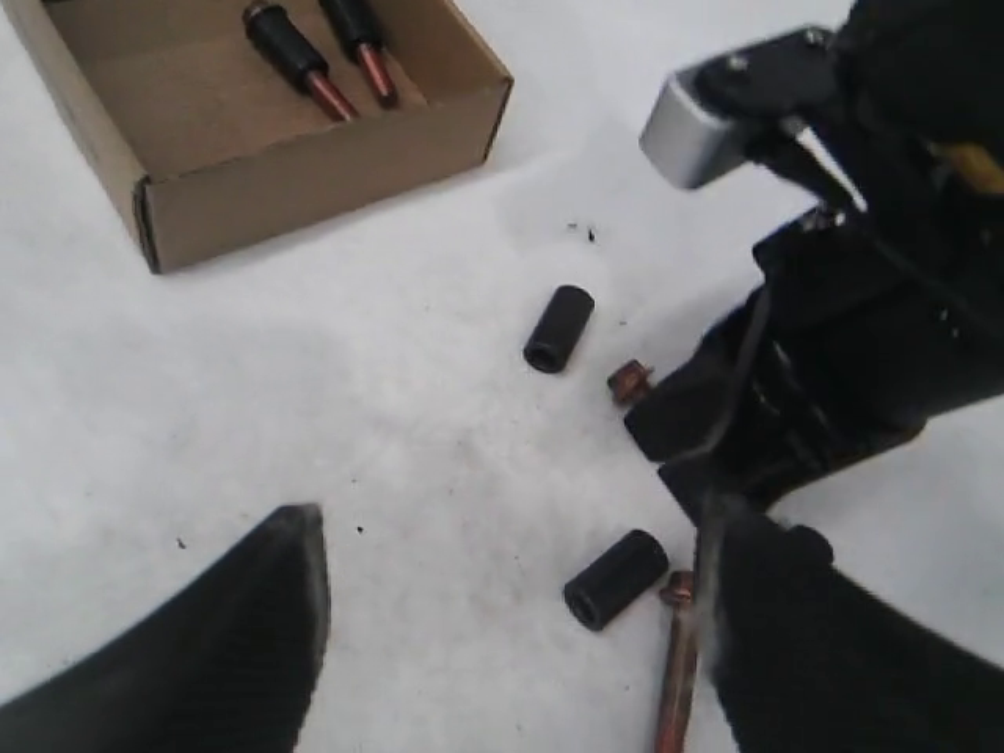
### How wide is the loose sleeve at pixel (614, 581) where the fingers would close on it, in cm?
Approx. 1.7 centimetres

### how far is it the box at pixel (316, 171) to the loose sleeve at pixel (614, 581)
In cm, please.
Approx. 17.3 centimetres

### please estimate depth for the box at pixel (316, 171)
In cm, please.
Approx. 27.7 centimetres

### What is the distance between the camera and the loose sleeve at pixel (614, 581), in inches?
Approx. 9.6 inches

